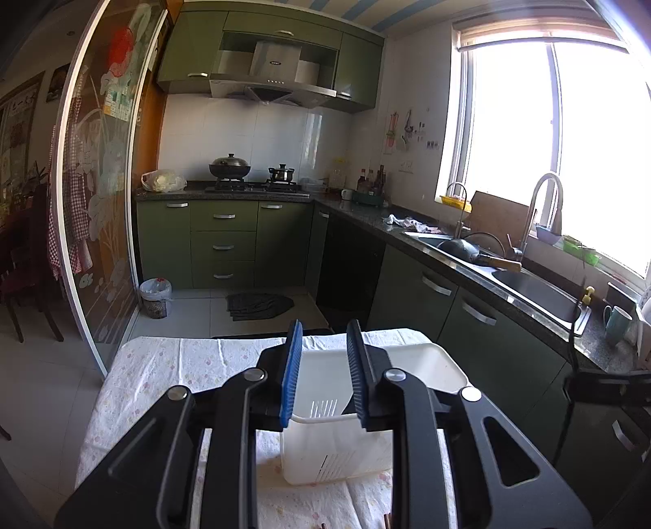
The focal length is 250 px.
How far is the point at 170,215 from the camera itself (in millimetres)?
1412

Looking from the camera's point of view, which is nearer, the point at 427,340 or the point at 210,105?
the point at 427,340

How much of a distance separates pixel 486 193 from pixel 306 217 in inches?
47.46

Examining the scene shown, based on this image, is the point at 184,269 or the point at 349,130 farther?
the point at 349,130

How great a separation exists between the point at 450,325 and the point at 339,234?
85.3 centimetres

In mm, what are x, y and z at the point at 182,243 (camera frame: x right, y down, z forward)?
(-963, -162, 1524)

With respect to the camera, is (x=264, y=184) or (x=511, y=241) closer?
(x=511, y=241)

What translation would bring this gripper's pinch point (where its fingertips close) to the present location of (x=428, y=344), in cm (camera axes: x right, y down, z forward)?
(9.5, 3.5, 7.4)

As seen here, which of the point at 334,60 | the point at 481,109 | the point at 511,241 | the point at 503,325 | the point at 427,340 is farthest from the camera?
the point at 334,60

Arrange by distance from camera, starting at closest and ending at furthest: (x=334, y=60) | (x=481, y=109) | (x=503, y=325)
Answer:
1. (x=503, y=325)
2. (x=481, y=109)
3. (x=334, y=60)

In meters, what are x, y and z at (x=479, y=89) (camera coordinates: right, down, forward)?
(1.010, -1.150, 1.076)

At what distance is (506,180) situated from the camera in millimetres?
1058

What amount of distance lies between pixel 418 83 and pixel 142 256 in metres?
2.338

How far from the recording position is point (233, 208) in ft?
5.148

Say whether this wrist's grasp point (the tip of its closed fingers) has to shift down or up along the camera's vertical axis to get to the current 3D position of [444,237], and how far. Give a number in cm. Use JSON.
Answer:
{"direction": "up", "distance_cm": 17.4}

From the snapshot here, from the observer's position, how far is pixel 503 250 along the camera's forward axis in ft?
2.897

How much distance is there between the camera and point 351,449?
0.155 metres

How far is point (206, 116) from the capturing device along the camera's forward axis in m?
1.662

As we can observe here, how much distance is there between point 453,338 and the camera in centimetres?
67.8

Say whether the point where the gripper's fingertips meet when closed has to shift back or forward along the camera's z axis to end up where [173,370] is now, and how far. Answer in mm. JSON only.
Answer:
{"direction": "forward", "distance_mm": 172}

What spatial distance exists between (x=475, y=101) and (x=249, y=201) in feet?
5.481

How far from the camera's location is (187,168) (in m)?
1.779

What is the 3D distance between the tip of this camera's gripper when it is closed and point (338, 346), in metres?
0.318

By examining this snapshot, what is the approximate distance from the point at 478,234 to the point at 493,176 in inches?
18.01

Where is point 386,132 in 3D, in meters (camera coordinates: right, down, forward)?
(0.509, -1.078, 1.763)

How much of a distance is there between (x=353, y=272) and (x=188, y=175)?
5.281 ft

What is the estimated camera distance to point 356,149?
2123 millimetres
